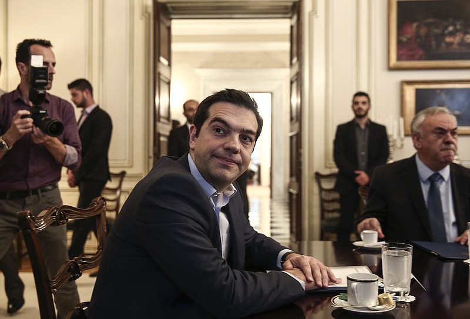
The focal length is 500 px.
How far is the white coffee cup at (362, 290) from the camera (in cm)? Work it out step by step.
Edge pixels: (362, 273), (362, 306)
Actual span ≈ 8.5 cm
Span in the image = 306 - 273 = 33 px
Distance from the camera = focal length · actual span / span in the image = 500 · 8.5 / 33 = 128.8 cm
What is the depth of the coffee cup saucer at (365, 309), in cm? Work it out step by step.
Edge pixels: (330, 301), (394, 308)
Actual span ≈ 16.0 cm
Span in the image = √((394 - 330)² + (308 - 301)²) = 64 px
Distance from the camera = focal length · actual span / span in the image = 500 · 16.0 / 64 = 125.0 cm
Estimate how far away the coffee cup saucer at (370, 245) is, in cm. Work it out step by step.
Edge pixels: (352, 242), (385, 243)
Actual span ≈ 13.1 cm
Span in the image = √((385 - 352)² + (243 - 242)²) = 33 px
Distance from the camera = focal length · actual span / span in the image = 500 · 13.1 / 33 = 198.5 cm
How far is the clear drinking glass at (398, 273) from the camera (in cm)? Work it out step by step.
Edge pixels: (396, 242), (396, 296)
Actual span ≈ 14.7 cm
Span in the image = 296 - 242 = 54 px
Distance from the camera = focal length · actual span / span in the image = 500 · 14.7 / 54 = 136.1 cm
